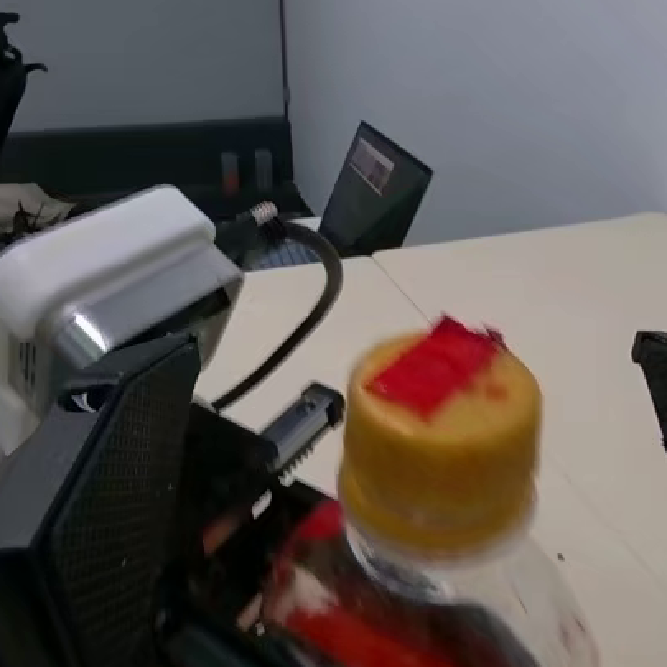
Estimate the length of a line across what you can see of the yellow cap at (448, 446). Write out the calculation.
True size ≈ 2.8 cm
Endpoints: (345, 435), (535, 456)
Size in the image = √((535 − 345)² + (456 − 435)²) = 191 px
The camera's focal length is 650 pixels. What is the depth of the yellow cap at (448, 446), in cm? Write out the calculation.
Depth = focal length × true size / size in the image = 650 × 2.8 / 191 = 9.5 cm
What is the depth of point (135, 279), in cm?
12.6
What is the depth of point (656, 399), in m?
0.098
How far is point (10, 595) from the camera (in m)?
0.056
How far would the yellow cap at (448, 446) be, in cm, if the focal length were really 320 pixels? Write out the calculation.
Depth = focal length × true size / size in the image = 320 × 2.8 / 191 = 4.7 cm
